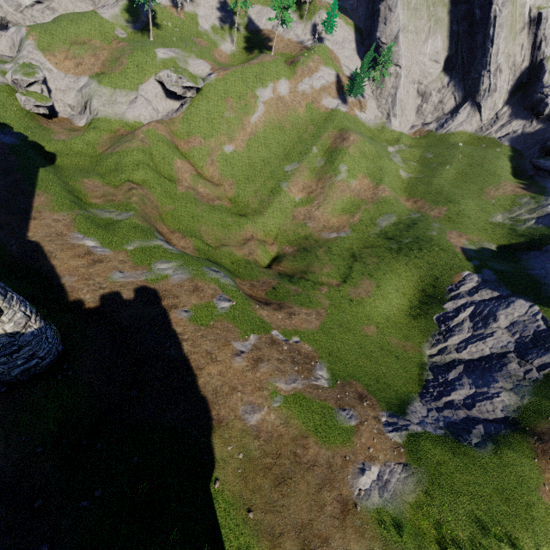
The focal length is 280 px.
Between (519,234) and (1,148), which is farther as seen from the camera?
(519,234)

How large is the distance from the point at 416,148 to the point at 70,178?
205ft

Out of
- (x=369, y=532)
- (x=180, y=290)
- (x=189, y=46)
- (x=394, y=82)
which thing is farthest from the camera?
(x=394, y=82)

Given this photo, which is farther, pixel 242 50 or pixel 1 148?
pixel 242 50

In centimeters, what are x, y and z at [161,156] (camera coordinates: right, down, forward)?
(-1685, -1762, 4100)

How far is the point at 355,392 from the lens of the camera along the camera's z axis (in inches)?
893

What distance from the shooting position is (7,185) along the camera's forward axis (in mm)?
28031

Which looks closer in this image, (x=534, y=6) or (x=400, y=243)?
(x=400, y=243)

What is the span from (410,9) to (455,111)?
2208cm

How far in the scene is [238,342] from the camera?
72.0 feet

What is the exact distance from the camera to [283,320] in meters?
27.4

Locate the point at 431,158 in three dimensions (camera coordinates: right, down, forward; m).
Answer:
(31.90, -23.69, 55.94)

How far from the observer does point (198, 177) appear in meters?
43.7

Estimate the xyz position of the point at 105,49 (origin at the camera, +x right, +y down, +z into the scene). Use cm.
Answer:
(-2930, -3894, 4747)

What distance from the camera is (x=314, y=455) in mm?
16984

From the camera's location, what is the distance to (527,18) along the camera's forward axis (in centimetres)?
5275

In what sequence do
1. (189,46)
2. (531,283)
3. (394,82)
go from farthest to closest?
(394,82), (189,46), (531,283)

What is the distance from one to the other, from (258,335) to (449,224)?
37.0 m

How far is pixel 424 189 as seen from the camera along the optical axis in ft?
165

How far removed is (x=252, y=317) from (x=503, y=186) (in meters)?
51.2

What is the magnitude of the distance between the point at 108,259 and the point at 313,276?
23032 millimetres

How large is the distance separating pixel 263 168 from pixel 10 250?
121 ft

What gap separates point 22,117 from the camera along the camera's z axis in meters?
37.5
